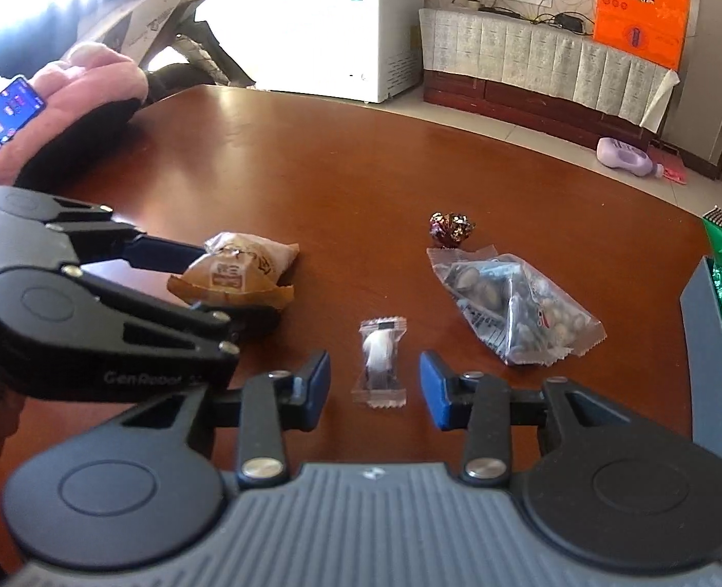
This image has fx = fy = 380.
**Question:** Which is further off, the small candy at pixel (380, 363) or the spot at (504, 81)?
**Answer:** Looks like the spot at (504, 81).

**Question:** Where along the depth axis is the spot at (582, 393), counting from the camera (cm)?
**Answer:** I'd estimate 7.7 cm.

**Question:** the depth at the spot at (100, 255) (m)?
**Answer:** It's about 0.161 m away.

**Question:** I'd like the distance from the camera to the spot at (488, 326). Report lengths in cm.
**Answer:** The spot at (488, 326) sits about 18.9 cm away.

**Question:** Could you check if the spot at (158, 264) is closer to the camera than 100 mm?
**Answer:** no

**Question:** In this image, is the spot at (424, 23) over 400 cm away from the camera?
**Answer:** no

